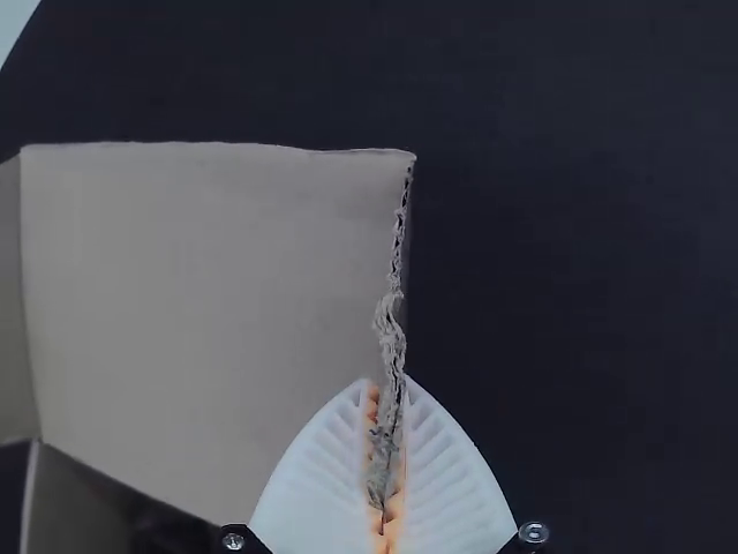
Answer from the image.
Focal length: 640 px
the lid at pixel [208, 300] z distance from camera ... 18.3 cm.
pixel [527, 58] z distance from camera ... 32.0 cm.
pixel [178, 36] z distance from camera ... 42.4 cm.
